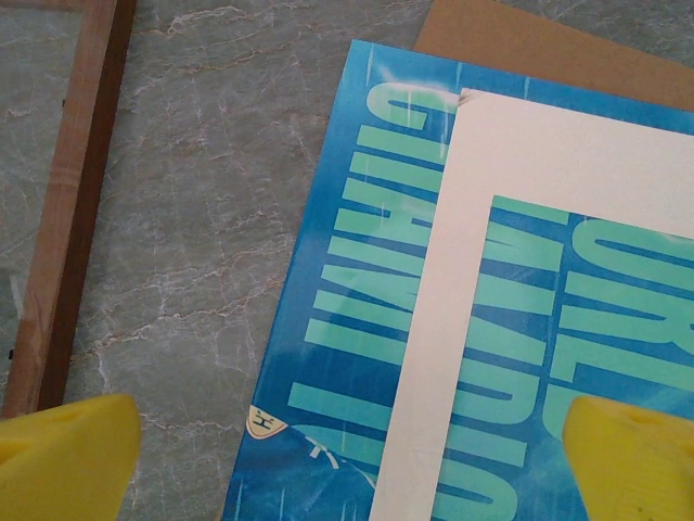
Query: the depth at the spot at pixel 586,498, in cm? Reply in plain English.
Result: Along the camera's viewing axis, the spot at pixel 586,498 is 8.7 cm out.
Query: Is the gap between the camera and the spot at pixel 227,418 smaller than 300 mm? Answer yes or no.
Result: Yes
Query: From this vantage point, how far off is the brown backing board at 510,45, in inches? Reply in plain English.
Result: Seen from the camera, the brown backing board at 510,45 lies at a depth of 8.3 in.
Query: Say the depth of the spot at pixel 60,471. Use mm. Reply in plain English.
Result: The distance from the camera to the spot at pixel 60,471 is 70 mm.
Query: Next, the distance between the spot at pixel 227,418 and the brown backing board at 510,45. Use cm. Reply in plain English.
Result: The real-world distance between the spot at pixel 227,418 and the brown backing board at 510,45 is approximately 22.5 cm.
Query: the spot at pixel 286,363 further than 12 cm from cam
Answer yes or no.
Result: Yes
